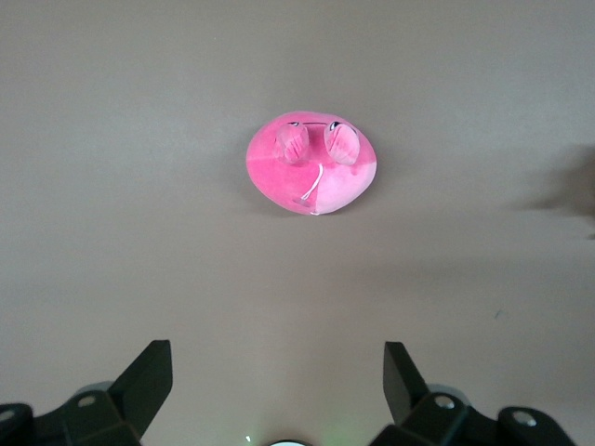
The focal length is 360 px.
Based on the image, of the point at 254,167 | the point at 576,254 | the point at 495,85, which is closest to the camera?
the point at 254,167

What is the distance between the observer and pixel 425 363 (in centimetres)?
65.9

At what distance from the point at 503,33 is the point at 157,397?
68.5 centimetres

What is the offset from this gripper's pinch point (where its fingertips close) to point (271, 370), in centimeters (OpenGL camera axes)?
(-4.4, -20.5, -50.5)

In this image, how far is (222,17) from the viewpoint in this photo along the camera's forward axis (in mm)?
577

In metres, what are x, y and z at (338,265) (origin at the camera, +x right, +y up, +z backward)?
(0.068, -0.067, -0.635)

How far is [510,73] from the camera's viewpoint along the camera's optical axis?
0.578 m

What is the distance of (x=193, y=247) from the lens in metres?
0.637

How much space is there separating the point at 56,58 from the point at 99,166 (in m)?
0.188

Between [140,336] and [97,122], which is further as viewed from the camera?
[140,336]

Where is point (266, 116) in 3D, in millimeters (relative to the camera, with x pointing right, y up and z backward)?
(-57, 184, -600)

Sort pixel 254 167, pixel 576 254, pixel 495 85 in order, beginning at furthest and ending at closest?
pixel 576 254 → pixel 495 85 → pixel 254 167

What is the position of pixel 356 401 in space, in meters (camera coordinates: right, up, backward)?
(0.105, -0.329, -0.674)

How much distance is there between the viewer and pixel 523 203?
60.9 centimetres

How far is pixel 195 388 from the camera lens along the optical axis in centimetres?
67.9

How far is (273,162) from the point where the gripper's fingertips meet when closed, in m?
0.356

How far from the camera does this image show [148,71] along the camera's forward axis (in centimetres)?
59.3

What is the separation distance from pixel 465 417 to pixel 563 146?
65.8cm

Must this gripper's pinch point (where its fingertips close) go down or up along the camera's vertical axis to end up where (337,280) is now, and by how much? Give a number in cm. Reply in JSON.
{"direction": "down", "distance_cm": 3.2}

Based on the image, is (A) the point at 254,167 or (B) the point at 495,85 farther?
(B) the point at 495,85

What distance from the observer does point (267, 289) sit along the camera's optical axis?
25.41 inches

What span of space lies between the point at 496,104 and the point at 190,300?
624 mm

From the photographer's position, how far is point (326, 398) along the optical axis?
67.5 cm

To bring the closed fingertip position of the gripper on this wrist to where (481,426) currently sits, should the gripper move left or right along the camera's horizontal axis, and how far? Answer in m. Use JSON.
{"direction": "right", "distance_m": 0.061}

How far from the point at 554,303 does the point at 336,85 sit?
1.771ft

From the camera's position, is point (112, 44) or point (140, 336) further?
point (140, 336)

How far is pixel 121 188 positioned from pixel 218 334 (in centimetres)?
31.3
